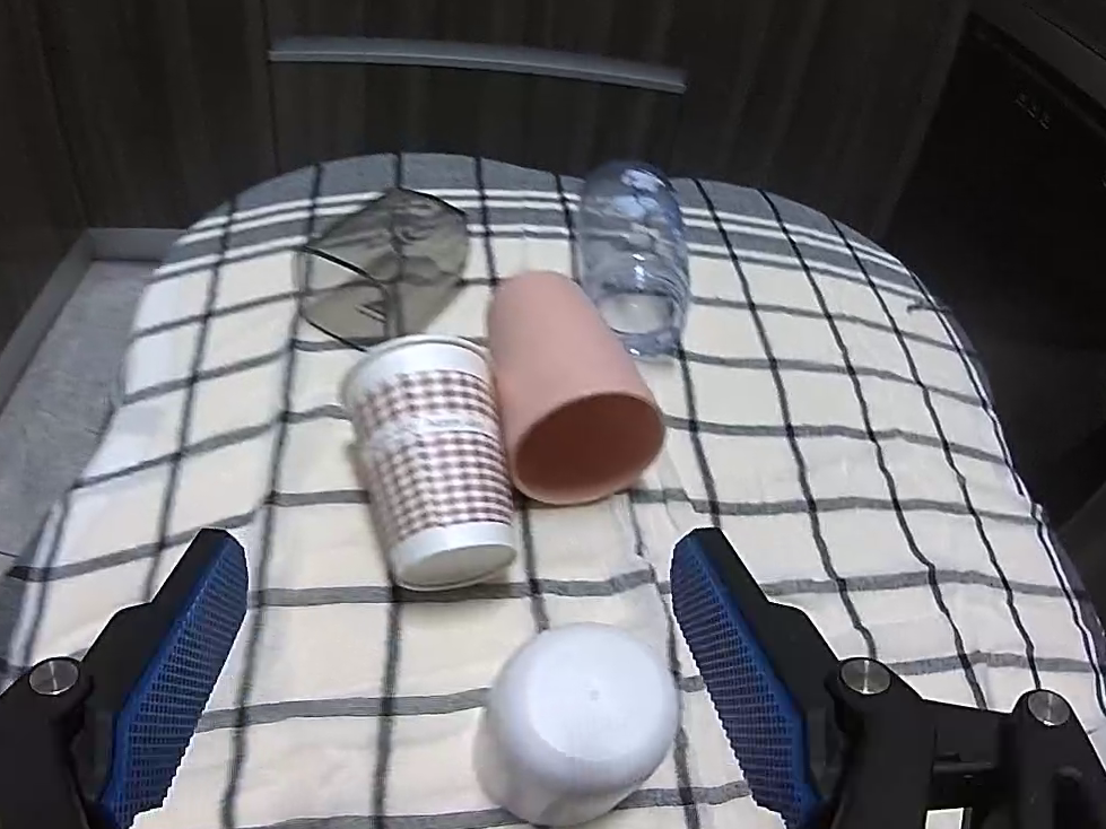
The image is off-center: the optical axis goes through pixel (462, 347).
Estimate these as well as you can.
1. Using a camera-centered coordinate system with x right, y up, z backward, where is the grey floor strip, in inches?
-26.0, -5.5, -34.8
